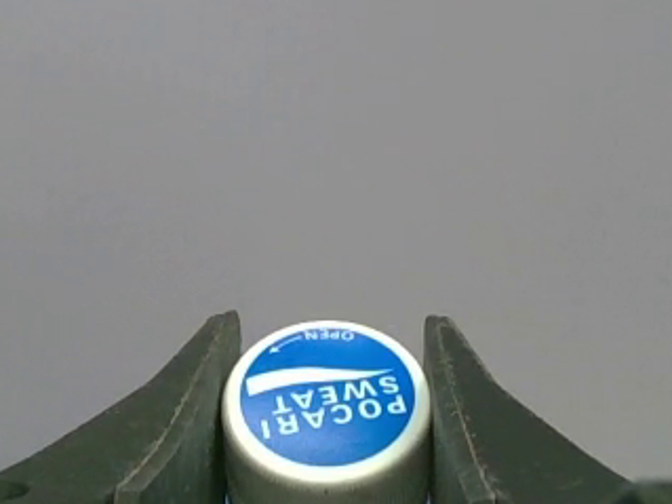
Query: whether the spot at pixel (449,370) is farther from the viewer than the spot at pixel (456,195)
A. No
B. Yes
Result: A
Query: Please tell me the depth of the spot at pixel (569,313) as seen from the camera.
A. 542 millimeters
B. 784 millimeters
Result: A
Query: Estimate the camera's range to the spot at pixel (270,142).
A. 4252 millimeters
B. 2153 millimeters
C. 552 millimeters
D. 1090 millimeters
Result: C
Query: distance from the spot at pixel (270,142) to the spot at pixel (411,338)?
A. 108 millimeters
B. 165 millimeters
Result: B
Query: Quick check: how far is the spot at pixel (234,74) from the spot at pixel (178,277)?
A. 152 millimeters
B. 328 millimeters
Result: A
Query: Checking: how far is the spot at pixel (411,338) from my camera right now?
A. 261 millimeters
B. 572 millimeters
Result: B
